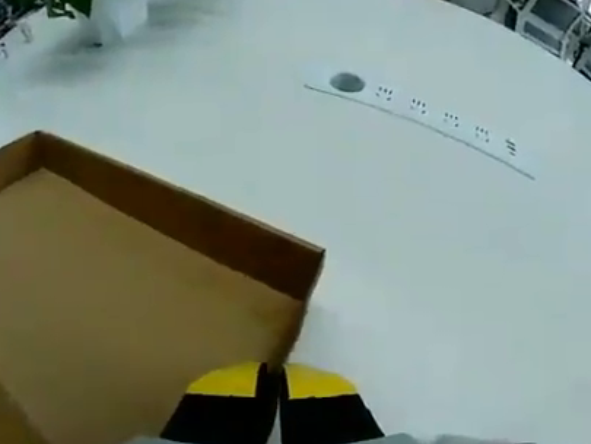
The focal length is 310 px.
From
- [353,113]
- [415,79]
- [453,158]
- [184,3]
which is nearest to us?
[453,158]

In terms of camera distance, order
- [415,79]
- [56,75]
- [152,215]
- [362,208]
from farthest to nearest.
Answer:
[56,75], [415,79], [362,208], [152,215]

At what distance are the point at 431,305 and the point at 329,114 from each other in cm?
20.9

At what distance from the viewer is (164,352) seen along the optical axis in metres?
0.15

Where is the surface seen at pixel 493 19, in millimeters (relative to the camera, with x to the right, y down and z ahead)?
(1764, -1746, 1811)

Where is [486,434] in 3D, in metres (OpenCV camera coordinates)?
(0.145, 0.153, 0.152)

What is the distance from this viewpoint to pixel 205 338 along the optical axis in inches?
6.35

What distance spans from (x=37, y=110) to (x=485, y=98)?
67.7 cm

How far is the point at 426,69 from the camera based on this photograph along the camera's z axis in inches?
14.54

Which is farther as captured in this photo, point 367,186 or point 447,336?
point 367,186

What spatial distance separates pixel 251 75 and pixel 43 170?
0.27 metres

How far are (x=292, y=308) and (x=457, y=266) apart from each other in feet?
0.46

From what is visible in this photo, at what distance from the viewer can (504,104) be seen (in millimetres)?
344

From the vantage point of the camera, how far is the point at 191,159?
27.1 cm

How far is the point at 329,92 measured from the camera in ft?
1.07

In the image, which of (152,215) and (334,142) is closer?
(152,215)

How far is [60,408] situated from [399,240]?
261 mm

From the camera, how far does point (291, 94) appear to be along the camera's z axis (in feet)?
1.06

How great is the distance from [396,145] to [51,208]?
32.9 centimetres

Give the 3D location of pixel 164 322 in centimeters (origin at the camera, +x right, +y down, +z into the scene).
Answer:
(-7.8, 6.0, 16.5)

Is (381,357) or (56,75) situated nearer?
(381,357)

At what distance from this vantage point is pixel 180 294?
180mm

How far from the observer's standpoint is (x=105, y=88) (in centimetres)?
34.7
